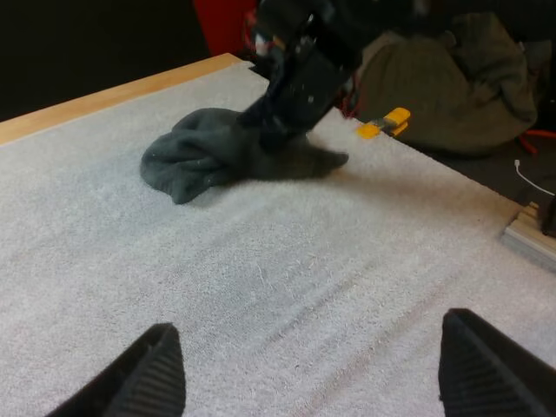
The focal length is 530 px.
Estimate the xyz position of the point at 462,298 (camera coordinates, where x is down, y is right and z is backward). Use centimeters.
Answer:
(7.7, 16.5, -50.6)

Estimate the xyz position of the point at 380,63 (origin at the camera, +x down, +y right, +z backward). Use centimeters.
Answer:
(-32.1, 19.0, -110.6)

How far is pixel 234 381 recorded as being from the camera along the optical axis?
40.8 cm

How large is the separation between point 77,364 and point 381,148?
1.520 feet

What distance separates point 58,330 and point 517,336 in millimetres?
390

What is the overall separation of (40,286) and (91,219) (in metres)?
0.092

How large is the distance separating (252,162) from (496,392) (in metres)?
0.527

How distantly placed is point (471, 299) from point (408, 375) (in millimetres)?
119

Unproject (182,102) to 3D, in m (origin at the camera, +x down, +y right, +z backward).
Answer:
(-0.156, -0.145, -0.717)

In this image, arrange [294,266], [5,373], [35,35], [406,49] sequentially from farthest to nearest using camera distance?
[406,49] > [35,35] > [294,266] > [5,373]

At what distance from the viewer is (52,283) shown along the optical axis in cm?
45.4

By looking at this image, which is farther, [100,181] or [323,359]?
[100,181]

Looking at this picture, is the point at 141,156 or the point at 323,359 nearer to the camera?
the point at 323,359

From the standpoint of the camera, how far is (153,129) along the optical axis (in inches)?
25.91

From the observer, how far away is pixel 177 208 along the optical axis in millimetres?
553

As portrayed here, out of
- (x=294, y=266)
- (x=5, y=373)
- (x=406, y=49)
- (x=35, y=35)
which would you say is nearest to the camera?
(x=5, y=373)

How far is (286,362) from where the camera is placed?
1.400 ft

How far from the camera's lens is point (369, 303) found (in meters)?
0.487

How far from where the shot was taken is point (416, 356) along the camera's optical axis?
44.7 cm

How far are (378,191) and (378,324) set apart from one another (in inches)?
7.98

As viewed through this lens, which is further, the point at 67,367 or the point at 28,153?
the point at 28,153

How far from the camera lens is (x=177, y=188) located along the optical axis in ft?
1.837

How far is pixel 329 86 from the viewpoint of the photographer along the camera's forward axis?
444 mm
